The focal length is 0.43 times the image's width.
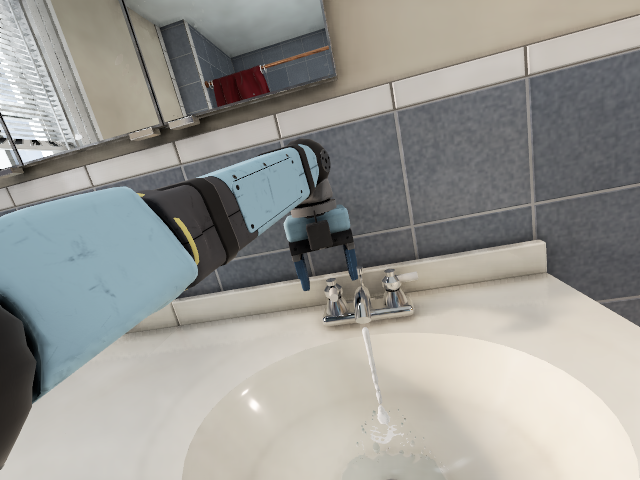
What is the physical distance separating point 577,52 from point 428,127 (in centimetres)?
23.3

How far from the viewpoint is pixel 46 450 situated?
1.197 ft

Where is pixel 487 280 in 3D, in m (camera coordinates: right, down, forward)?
(0.306, 0.074, 0.526)

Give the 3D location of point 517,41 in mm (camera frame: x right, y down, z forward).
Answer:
(308, -309, 449)

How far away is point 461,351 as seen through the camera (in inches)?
15.90

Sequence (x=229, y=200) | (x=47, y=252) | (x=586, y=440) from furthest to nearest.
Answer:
(x=586, y=440) > (x=229, y=200) > (x=47, y=252)

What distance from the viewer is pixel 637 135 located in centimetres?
45.6

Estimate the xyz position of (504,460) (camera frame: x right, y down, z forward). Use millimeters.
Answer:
(212, 254, 331)

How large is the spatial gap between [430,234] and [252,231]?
1.285 feet

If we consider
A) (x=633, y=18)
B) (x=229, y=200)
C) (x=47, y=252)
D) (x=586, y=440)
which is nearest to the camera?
(x=47, y=252)

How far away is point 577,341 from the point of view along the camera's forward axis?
35.0 centimetres

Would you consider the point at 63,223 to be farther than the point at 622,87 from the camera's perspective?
No

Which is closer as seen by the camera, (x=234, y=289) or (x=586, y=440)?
(x=586, y=440)

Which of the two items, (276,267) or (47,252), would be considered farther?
(276,267)

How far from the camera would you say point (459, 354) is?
1.329 feet

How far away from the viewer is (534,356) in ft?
1.131

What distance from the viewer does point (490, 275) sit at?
0.522 metres

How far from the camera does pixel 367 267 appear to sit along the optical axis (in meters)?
0.569

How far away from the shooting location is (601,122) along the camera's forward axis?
0.458 meters

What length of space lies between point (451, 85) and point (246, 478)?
63.7 cm

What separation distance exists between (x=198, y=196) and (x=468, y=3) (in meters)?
0.519

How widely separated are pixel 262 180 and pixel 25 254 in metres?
0.175

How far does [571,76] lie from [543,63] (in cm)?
4.8
